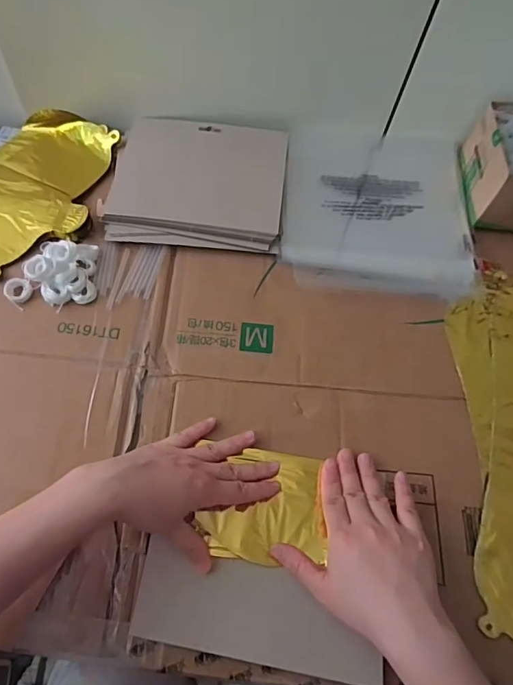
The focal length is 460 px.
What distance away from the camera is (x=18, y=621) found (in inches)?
12.87

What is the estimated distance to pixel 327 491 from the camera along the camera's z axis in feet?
1.322

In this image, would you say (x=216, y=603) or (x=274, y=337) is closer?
(x=216, y=603)

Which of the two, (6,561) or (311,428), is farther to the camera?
(311,428)

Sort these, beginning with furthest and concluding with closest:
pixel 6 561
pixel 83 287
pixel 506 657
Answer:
1. pixel 83 287
2. pixel 506 657
3. pixel 6 561

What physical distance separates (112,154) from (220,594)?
0.512m

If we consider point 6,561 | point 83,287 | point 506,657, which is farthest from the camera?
point 83,287

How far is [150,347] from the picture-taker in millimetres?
458

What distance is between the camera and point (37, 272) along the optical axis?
0.462 m

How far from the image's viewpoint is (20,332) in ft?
1.474

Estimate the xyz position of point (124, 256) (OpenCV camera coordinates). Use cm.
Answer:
(-15.2, -9.2, 50.8)

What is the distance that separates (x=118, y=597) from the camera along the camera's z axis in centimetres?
35.3

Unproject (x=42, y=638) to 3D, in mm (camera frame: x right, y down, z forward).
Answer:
(-171, 234, 332)

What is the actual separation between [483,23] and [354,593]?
846 mm

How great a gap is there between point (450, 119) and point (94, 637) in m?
0.938

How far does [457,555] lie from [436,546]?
1.7 cm

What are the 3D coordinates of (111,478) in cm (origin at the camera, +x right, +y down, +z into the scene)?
(-10.9, 10.2, 32.6)

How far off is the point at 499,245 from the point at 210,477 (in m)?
0.423

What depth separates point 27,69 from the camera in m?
0.540

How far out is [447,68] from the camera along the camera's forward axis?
0.842 m

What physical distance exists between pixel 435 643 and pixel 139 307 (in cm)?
37.9

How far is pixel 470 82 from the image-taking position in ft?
2.772
